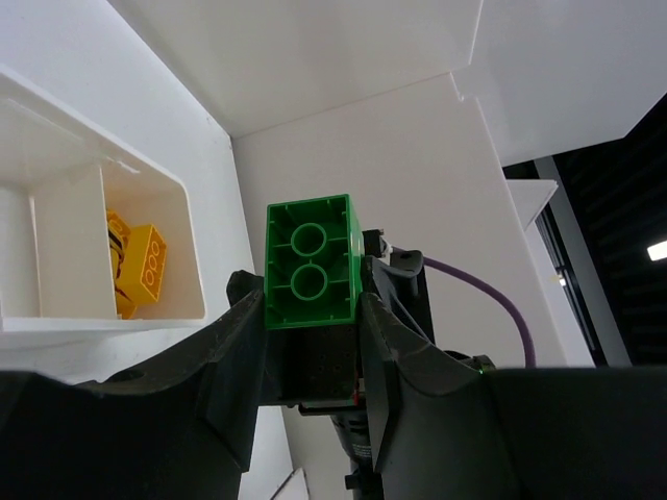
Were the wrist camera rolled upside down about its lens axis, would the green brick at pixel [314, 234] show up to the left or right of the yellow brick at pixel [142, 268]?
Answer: left
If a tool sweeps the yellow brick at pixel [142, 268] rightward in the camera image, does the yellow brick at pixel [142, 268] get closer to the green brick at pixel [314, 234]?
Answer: yes
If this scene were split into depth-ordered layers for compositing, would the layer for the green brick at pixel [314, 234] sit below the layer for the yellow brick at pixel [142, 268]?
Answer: no
